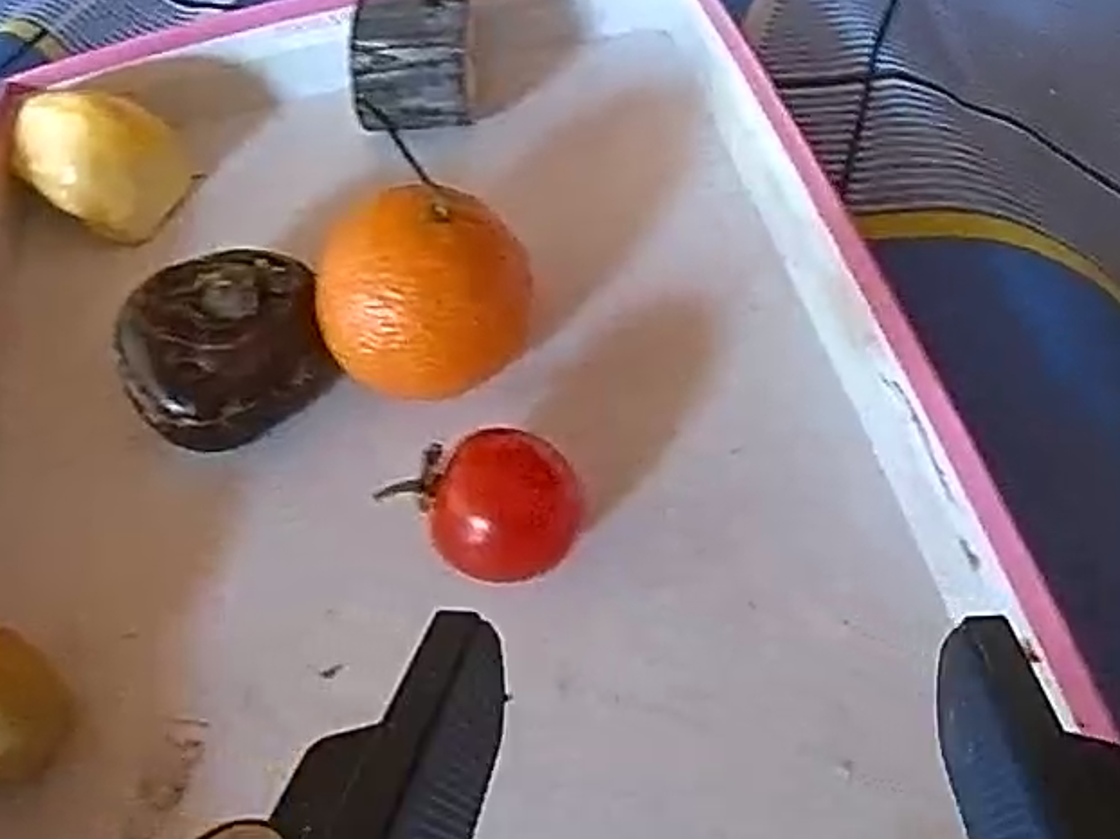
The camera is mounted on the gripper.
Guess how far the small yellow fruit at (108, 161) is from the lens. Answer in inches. Roughly 9.1 in from the viewpoint.
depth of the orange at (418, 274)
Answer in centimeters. The camera is 19.4 cm from the orange at (418, 274).
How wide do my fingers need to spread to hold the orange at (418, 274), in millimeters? About 40 mm, judging by the image.
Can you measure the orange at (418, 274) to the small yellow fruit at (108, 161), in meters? Best guess: 0.103 m.
